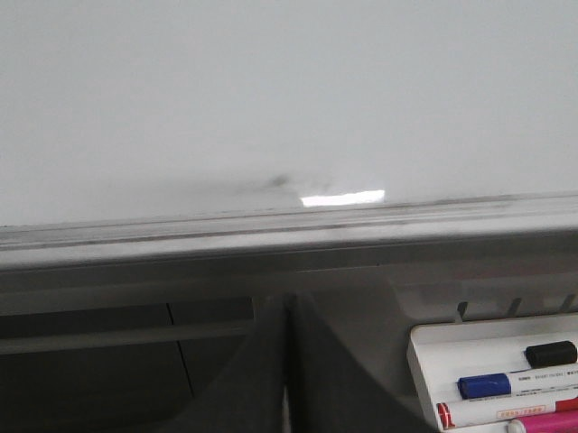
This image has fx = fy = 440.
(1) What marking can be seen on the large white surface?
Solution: There is a faint grey smudge near its lower edge.
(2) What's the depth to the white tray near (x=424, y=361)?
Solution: About 326 mm
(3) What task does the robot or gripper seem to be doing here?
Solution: Probably wiping a whiteboard
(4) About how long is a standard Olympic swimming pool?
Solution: A standard Olympic swimming pool is 50 metres long.
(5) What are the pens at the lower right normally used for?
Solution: They are normally used for writing or drawing on a whiteboard.
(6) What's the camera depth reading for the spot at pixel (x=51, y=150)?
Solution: About 209 mm
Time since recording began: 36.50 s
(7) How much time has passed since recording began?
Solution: 36.50 s
